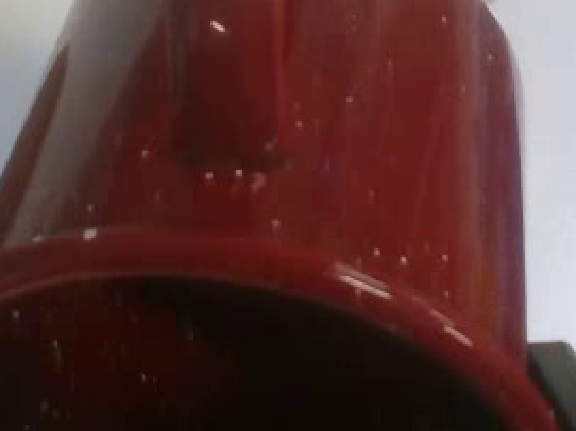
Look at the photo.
Input: Camera-to-surface at 572,260 range? A rough figure will do.
Output: 403mm.
Input: Find the real distance, not the image one, between the surface at 117,417 and the surface at 54,262. A rough figure will do.
Output: 79mm.
Input: From the camera's point of view, is the surface at 54,262 more than 300mm away? Reply YES or NO.
Output: NO.
Input: Measure how far the surface at 205,419 and the surface at 120,249 are from each other. A rough figure will do.
Output: 89mm.
Input: Report the depth difference of the surface at 35,56 with respect to the surface at 120,249. A rough figure will do.
Output: 261mm.
Input: How far is the surface at 117,417 from me, looking through this camera? A rough figure will do.
Output: 210mm.
Input: How far away from the viewer does the surface at 570,306 sit? A rough figure will do.
Output: 402mm.
Input: Checking: how far is the surface at 205,419 from my camera right now? A rough figure will do.
Output: 217mm.
